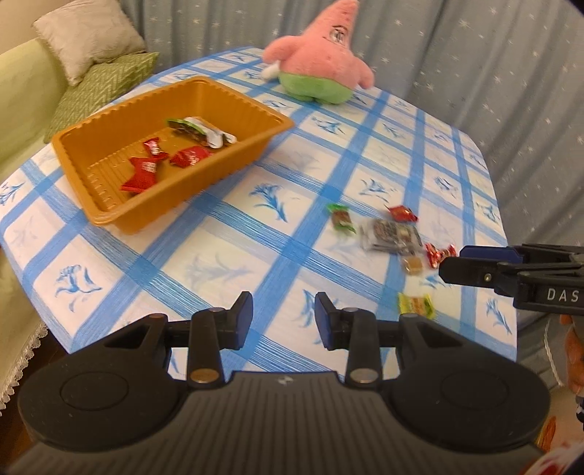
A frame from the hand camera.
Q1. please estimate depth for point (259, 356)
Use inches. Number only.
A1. 8.6

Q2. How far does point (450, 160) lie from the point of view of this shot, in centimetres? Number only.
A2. 51.3

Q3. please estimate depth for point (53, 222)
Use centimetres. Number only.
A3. 24.9

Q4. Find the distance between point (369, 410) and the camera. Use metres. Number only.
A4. 0.047

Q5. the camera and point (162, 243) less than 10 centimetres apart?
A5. No.

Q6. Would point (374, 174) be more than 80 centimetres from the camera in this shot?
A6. No.

